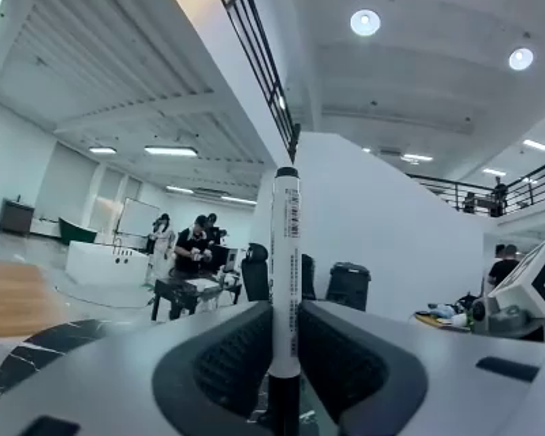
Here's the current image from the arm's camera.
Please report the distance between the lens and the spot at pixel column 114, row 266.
about 339.4cm
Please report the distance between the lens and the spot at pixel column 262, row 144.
about 262.6cm
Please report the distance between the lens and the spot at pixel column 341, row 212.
about 365.5cm
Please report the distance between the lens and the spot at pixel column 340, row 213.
about 365.6cm
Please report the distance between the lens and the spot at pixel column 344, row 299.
about 277.9cm
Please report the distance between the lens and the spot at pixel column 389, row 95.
about 471.4cm
